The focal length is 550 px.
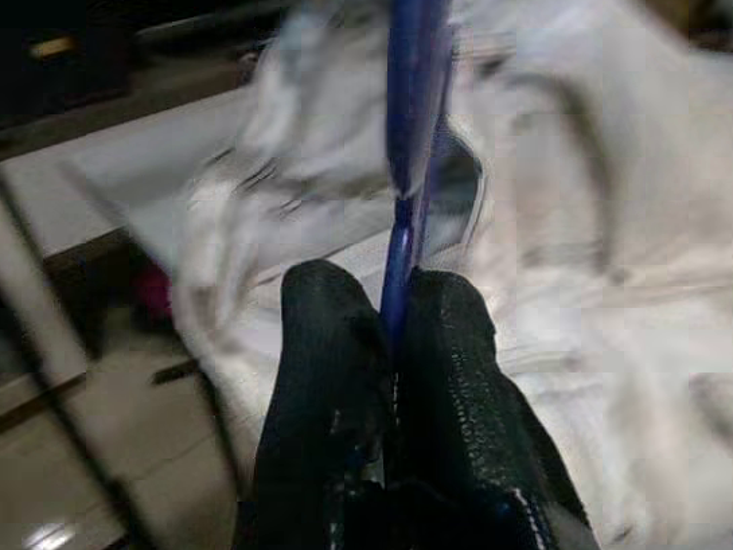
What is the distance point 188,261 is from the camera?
325mm

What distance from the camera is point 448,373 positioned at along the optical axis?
0.069m

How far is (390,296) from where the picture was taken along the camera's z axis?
3.47 inches

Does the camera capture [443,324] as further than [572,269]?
No

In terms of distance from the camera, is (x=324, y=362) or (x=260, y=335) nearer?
(x=324, y=362)

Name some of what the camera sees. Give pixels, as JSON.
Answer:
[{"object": "hanger", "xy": [414, 89]}]

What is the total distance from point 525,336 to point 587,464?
3.01 inches

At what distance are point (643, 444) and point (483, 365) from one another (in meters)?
0.214

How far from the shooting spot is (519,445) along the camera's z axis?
0.062m

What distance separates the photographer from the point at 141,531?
2.964ft

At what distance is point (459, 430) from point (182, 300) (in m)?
0.281

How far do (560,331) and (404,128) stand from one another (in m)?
0.248

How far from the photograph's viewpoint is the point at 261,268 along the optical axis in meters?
0.335

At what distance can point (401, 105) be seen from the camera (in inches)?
3.02

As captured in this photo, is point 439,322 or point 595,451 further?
point 595,451

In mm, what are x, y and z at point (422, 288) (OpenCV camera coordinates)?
(9, 2, 86)

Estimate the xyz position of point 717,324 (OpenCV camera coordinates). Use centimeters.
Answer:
(19.0, 2.7, 30.1)

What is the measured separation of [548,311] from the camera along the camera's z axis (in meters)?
0.311
